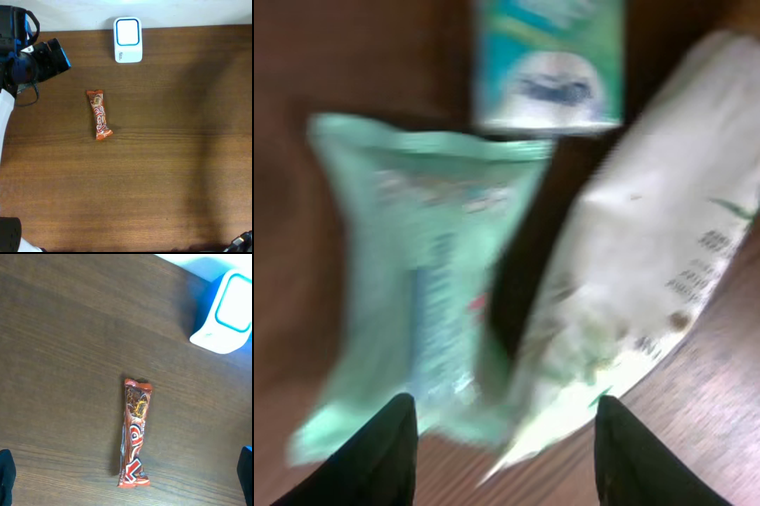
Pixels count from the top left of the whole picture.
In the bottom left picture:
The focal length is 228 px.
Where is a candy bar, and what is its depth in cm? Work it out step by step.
Location: (134, 432)
Edges: (133, 486), (139, 379)
Apparent size = √((139 − 133)² + (486 − 379)²) = 107 px
Actual size ≈ 17.5 cm
Distance from the camera = focal length × actual size / apparent size = 228 × 17.5 / 107 = 37.3 cm
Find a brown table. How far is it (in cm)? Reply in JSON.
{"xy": [30, 380], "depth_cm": 35.2}
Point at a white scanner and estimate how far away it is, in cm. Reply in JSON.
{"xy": [229, 313], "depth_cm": 38.8}
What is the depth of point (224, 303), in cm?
38.3
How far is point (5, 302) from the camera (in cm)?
35.2
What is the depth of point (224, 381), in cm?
45.8
